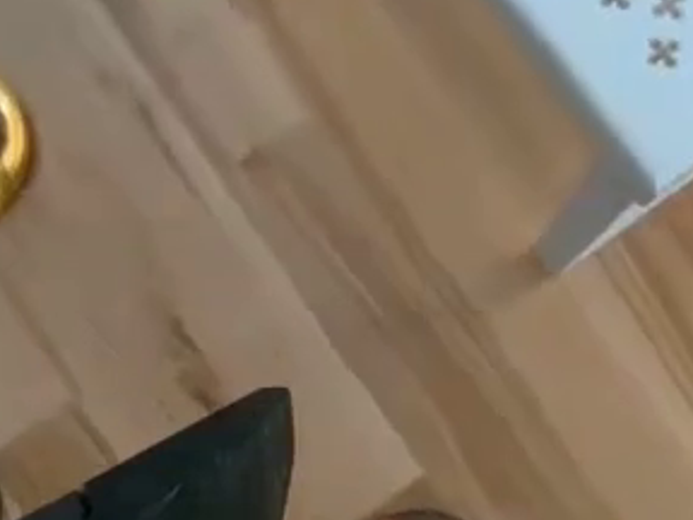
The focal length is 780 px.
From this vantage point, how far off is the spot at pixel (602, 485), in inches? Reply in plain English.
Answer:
Along the camera's viewing axis, the spot at pixel (602, 485) is 11.4 inches out.
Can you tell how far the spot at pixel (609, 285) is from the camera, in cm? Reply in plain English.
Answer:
The estimated depth of the spot at pixel (609, 285) from the camera is 30.0 centimetres.
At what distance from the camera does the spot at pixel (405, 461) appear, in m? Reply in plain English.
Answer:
The distance between the lens and the spot at pixel (405, 461) is 0.301 metres.
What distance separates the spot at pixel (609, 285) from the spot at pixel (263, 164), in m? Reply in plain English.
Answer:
The distance separating the spot at pixel (609, 285) and the spot at pixel (263, 164) is roughly 0.148 metres.
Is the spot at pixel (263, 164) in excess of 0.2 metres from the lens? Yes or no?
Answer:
Yes.
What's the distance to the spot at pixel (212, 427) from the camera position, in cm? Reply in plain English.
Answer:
The estimated depth of the spot at pixel (212, 427) from the camera is 9.3 centimetres.
